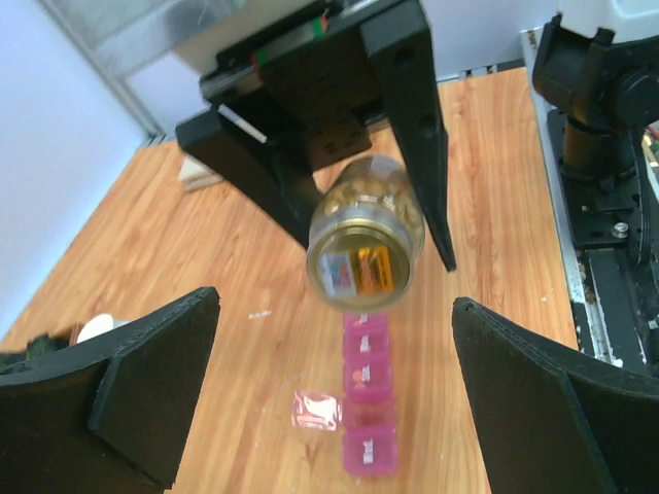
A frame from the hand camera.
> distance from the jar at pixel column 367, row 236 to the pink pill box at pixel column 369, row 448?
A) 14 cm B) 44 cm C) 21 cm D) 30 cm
C
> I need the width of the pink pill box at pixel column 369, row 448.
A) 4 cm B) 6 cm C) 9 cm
A
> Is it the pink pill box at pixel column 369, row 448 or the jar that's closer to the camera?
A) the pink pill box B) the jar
B
